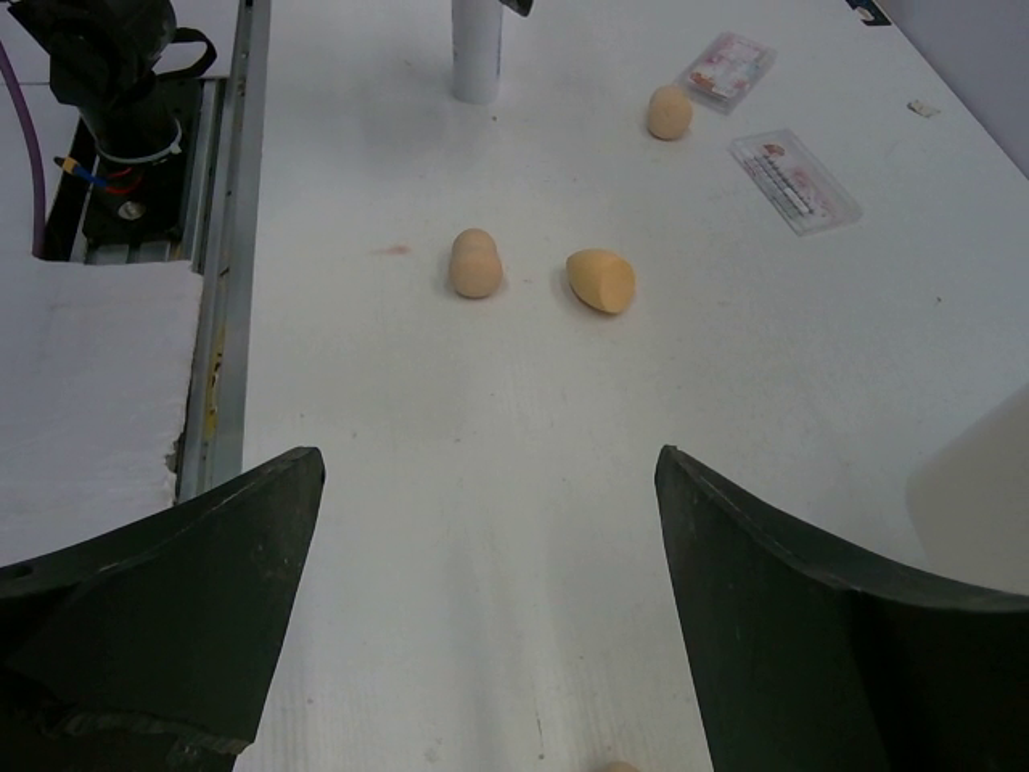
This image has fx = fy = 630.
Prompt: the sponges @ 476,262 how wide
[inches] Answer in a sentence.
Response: The estimated width of the sponges @ 476,262 is 1.5 in.

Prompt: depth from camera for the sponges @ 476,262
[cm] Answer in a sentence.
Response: From where the picture was taken, the sponges @ 476,262 is about 44.4 cm away.

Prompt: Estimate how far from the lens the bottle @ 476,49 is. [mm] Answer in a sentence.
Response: The bottle @ 476,49 has a depth from the camera of 551 mm.

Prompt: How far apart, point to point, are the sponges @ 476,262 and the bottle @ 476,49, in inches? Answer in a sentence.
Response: distance from the sponges @ 476,262 to the bottle @ 476,49 is roughly 9.4 in

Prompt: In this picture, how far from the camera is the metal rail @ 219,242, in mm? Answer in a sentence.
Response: From where the picture was taken, the metal rail @ 219,242 is about 495 mm away.

